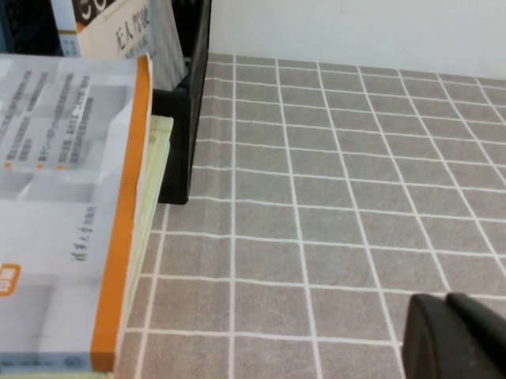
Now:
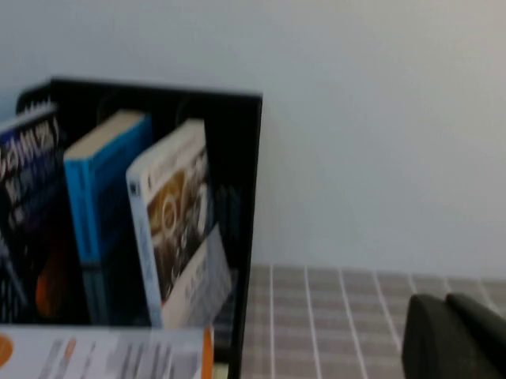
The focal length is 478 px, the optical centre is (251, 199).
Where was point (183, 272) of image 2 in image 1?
[112, 4]
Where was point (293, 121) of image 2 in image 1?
out of view
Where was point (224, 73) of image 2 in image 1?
out of view
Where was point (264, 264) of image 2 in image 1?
[225, 53]
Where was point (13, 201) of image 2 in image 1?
out of view
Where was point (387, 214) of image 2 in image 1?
out of view
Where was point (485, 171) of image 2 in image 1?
out of view
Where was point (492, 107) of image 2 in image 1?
out of view
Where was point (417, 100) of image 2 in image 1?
out of view
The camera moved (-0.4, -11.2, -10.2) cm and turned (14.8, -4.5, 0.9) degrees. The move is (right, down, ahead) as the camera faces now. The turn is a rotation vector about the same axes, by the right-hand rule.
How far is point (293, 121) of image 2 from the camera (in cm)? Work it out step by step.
Same point in image 1: out of view, so can't triangulate
Depth ≈ 59.0 cm
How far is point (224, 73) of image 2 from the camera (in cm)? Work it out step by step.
Same point in image 1: out of view, so can't triangulate
Depth ≈ 56.5 cm
